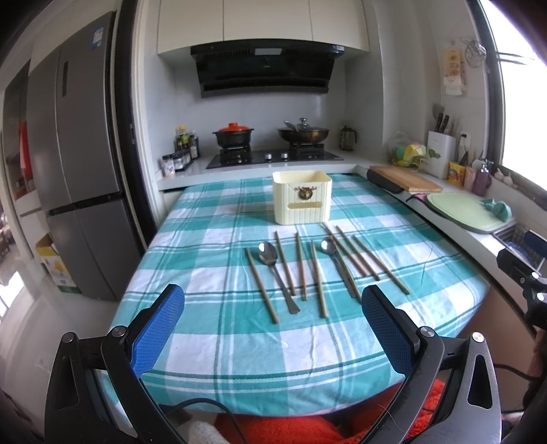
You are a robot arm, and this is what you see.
**Given 200 cm, is pixel (x=426, y=89) nearer the camera than that?
(A) Yes
(B) No**
A

**Tell me the distance between pixel (x=136, y=158) and pixel (x=400, y=177).
(A) 53.9 cm
(B) 115.6 cm
(C) 78.9 cm**
B

**From this vantage point, how far off is pixel (x=385, y=277)?
(A) 64.5 cm
(B) 39.0 cm
(C) 106.8 cm
(D) 23.6 cm**
B

**Can you tell how far pixel (x=258, y=123) is from the camera?
(A) 722.6 cm
(B) 240.2 cm
(C) 138.5 cm
(D) 416.6 cm**
C

**Pixel (x=293, y=135) farther than pixel (x=129, y=153) by?
(A) 66.9 cm
(B) 129.6 cm
(C) 17.8 cm
(D) 34.5 cm**
D

**I need to know: is pixel (x=136, y=158) over 56 cm from the camera?
(A) Yes
(B) No**
A

**Determine whether pixel (x=400, y=177) is positioned at a distance of less than 170 cm from the camera.
(A) Yes
(B) No**
A

**Find the distance between pixel (x=293, y=135) and pixel (x=129, y=153).
(A) 42.2 cm
(B) 178.1 cm
(C) 20.6 cm
(D) 86.7 cm**
D

